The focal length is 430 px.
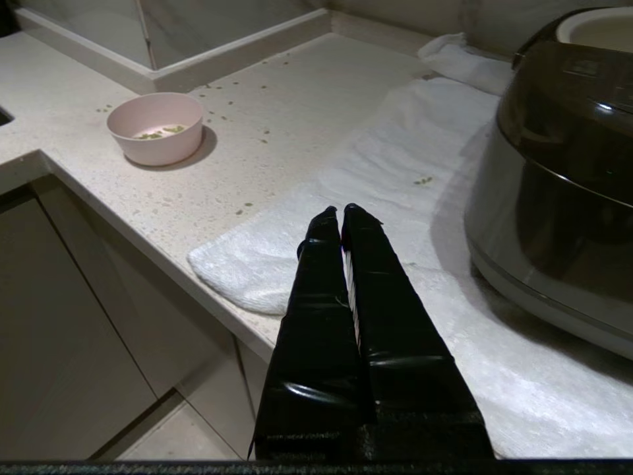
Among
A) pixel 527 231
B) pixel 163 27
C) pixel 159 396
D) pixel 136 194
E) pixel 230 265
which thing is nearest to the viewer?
pixel 527 231

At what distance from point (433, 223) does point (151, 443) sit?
99.9 centimetres

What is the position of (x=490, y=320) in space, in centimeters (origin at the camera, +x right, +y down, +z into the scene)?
(14.4, 6.9, 35.3)

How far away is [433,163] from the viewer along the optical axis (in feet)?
1.717

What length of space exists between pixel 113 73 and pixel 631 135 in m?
0.722

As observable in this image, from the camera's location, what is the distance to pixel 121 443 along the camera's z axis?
105.6cm

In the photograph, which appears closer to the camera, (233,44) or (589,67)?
(589,67)

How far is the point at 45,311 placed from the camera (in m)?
0.704

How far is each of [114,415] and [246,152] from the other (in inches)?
30.26

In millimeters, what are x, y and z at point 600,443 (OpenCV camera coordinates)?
(190, 138, 284)

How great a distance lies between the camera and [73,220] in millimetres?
653

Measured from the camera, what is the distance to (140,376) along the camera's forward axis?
0.981 m

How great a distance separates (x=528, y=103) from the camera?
25.7 cm

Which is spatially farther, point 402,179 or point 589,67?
point 402,179

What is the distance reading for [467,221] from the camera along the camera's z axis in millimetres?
351

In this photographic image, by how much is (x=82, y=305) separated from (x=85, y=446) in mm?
411

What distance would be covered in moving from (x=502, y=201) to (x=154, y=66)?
0.550 meters

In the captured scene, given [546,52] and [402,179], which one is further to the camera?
[402,179]

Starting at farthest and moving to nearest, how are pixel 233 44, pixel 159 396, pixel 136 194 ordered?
1. pixel 159 396
2. pixel 233 44
3. pixel 136 194

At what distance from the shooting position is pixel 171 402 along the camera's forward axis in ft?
3.671

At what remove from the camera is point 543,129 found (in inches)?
9.73

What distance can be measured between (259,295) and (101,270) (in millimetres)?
499

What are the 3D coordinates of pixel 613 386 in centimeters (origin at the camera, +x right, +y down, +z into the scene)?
(21.7, 10.9, 31.0)
